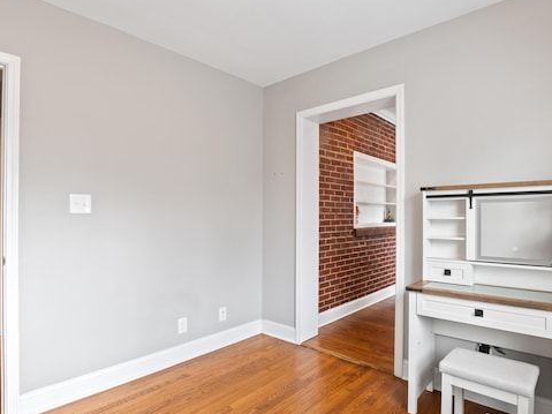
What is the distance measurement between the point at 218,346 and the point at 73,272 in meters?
1.47

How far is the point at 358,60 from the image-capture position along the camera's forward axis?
9.50 feet

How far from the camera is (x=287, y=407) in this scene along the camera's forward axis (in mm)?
2183

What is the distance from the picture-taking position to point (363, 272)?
14.9 feet

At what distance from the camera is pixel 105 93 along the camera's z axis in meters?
2.51

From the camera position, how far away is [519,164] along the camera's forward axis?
2093 millimetres

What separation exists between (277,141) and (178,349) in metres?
2.20

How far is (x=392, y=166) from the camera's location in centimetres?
516

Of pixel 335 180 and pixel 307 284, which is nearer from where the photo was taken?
pixel 307 284

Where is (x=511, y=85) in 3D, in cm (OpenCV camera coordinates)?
(151, -78, 215)

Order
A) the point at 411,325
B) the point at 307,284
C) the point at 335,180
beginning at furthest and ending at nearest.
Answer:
1. the point at 335,180
2. the point at 307,284
3. the point at 411,325

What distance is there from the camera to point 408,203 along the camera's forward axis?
2.56m

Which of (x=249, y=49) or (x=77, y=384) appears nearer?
(x=77, y=384)

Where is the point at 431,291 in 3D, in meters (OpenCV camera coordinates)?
(0.97, 0.52, 2.06)

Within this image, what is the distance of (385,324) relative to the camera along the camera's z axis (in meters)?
3.81

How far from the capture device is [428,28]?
2514 millimetres

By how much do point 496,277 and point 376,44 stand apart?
1.98 metres

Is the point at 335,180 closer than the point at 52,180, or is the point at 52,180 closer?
the point at 52,180

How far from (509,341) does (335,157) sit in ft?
8.26

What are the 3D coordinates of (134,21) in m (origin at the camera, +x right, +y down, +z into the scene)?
(-1.01, -1.33, 2.49)

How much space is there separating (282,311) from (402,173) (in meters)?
1.82

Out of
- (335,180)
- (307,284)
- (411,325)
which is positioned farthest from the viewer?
(335,180)

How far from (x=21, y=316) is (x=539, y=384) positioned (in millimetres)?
3214
